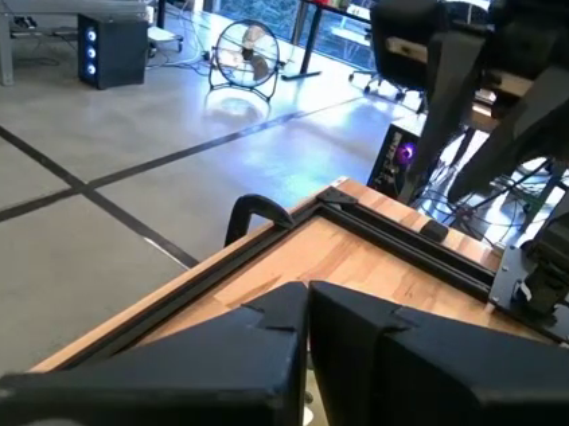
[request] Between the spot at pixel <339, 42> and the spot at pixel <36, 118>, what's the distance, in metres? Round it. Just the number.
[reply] 3.48
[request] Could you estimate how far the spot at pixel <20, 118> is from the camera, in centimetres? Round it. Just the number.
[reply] 270
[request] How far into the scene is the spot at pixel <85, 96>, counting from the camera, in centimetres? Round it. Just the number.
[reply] 325
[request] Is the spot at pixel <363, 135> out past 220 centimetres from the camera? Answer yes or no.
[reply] yes
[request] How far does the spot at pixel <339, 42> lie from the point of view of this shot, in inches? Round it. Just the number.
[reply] 200
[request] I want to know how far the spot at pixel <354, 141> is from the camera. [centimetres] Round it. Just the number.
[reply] 373
